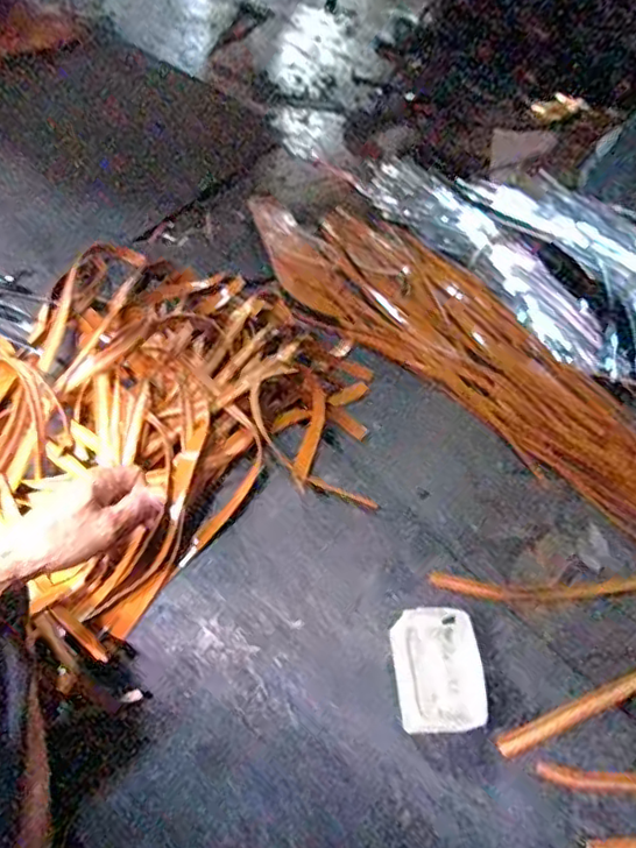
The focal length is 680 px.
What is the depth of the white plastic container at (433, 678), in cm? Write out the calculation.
Edge pixels: (439, 607), (439, 733)
Real span ≈ 11.5 cm
Apparent span = 733 - 607 = 126 px
Depth = focal length × real span / apparent span = 680 × 11.5 / 126 = 62.1 cm
